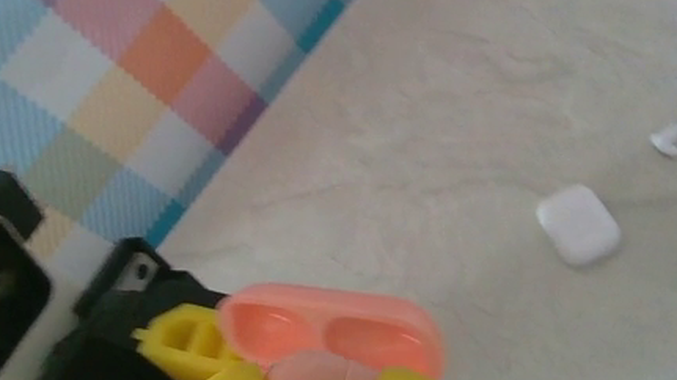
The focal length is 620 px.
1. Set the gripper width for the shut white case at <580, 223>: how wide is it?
Around 4.4 cm.
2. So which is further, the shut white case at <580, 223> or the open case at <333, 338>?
The shut white case.
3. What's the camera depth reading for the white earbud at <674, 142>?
Around 45.0 cm.
